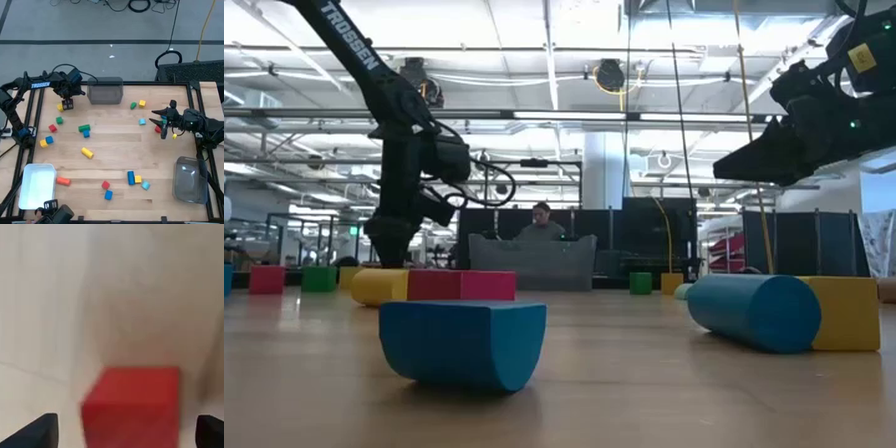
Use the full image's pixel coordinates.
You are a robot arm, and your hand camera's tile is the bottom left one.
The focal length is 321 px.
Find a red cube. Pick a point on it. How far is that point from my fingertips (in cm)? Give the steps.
Where the fingertips would meet: pixel (131, 431), depth ≈ 11.0 cm
Red cube: pixel (135, 423), depth ≈ 9.2 cm
Forward = object depth − fingertip depth = 9.2 − 11.0 = -1.8 cm
Right of the fingertips ≈ 0.0 cm
Down from the fingertips ≈ -0.5 cm
Distance = √(forward² + right² + down²) = √((-1.8)² + 0.0² + (-0.5)²) = 1.9 cm
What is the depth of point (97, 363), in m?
0.123
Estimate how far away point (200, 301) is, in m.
0.104
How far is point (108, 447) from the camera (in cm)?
9.7
